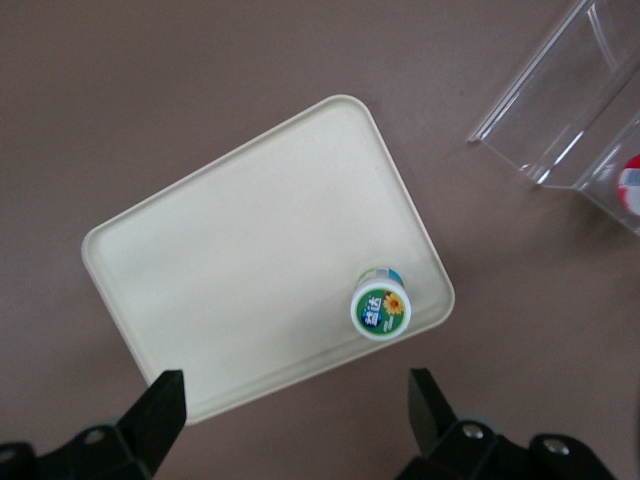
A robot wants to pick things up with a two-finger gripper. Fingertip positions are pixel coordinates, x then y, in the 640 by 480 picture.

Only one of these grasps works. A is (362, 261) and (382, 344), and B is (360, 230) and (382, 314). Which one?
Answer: A

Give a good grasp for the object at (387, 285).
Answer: [[341, 299], [420, 304]]

